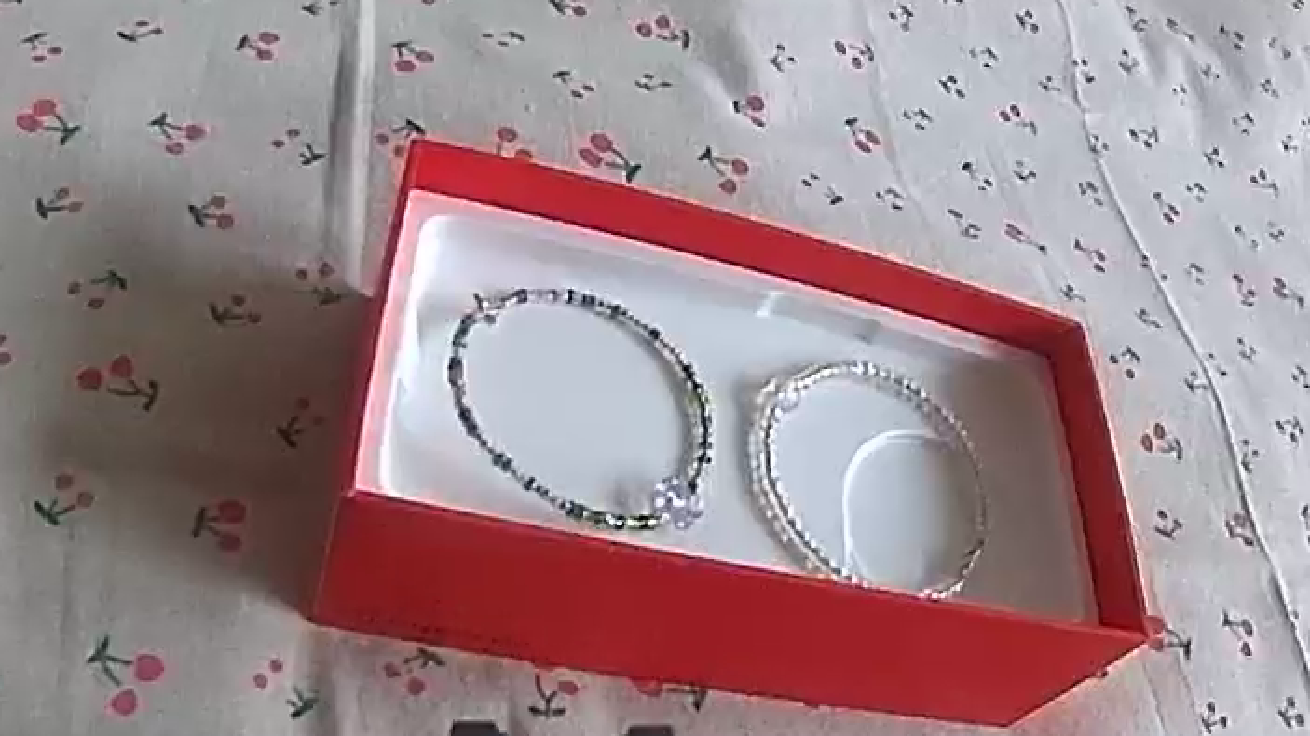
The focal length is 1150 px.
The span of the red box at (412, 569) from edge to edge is 109 millimeters.
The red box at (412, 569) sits 219 millimeters from the camera.
